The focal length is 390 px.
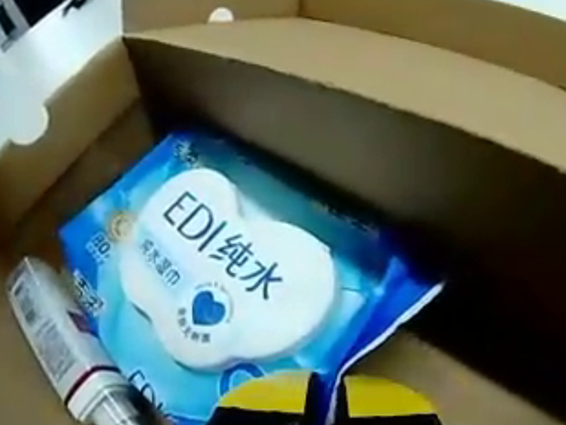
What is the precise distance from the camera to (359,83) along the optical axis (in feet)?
0.346

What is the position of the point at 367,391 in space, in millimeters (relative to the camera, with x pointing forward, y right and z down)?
(93, 21, 47)

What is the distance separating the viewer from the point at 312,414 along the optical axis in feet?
0.289

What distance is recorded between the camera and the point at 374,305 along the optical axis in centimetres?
11.7

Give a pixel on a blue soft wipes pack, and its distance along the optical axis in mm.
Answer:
(211,266), 152 mm

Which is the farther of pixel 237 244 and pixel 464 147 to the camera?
pixel 237 244

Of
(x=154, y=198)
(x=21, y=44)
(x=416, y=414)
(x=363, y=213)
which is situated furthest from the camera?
(x=21, y=44)

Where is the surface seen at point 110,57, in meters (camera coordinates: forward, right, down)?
(0.197, -0.102, -0.087)

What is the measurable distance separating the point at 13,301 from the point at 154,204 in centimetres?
9.8

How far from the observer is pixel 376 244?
130mm

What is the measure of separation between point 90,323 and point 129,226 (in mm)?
52

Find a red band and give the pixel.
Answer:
(88,380)

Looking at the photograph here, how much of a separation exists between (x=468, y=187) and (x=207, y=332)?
0.102m

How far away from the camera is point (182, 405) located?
12.7 centimetres

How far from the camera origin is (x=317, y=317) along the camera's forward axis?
0.414ft

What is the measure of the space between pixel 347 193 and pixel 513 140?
0.069m

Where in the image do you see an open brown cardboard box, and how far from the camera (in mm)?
(489, 127), 81 mm

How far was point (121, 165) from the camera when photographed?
9.06 inches

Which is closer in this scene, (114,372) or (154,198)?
(114,372)

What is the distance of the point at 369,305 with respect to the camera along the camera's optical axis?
0.120 metres
